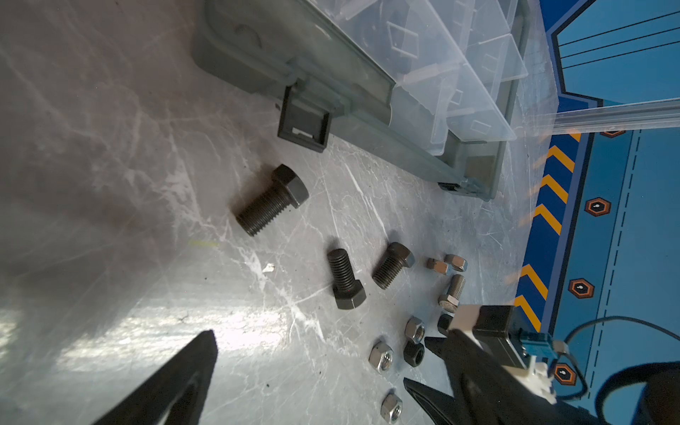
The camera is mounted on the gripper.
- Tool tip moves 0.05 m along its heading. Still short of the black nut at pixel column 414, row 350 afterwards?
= yes
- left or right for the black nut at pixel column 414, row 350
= right
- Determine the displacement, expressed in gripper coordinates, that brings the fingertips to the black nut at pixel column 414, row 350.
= right: 0.099 m, down: 0.175 m, forward: 0.116 m
